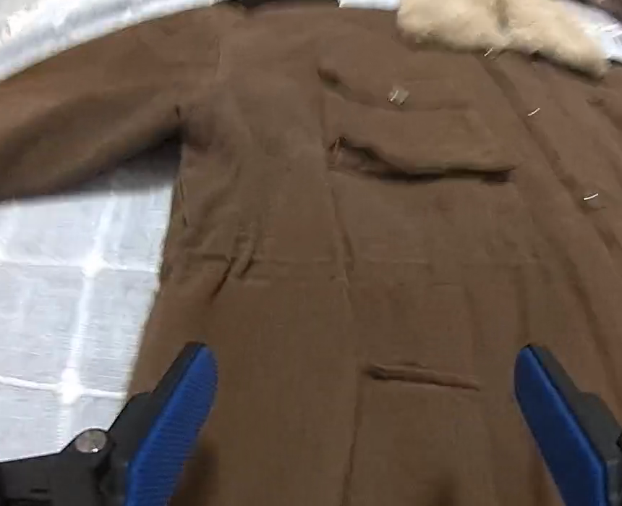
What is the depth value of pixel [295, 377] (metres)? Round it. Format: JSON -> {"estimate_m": 0.16}
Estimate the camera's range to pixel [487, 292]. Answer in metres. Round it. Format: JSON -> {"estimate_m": 0.19}
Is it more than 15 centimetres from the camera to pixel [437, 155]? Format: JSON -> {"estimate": true}
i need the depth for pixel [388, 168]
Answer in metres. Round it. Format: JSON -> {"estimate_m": 0.24}
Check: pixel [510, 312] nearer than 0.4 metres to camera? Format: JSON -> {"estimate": true}
